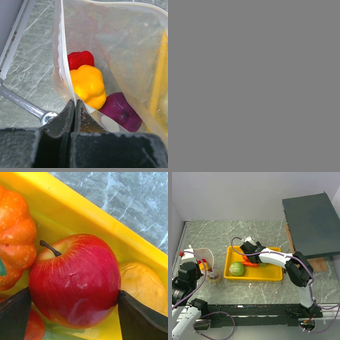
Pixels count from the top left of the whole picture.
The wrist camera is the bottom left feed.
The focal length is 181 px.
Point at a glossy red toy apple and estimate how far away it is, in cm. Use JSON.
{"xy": [76, 271], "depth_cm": 11.7}
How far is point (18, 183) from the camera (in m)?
0.11
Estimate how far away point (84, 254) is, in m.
0.12
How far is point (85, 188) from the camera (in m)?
0.19
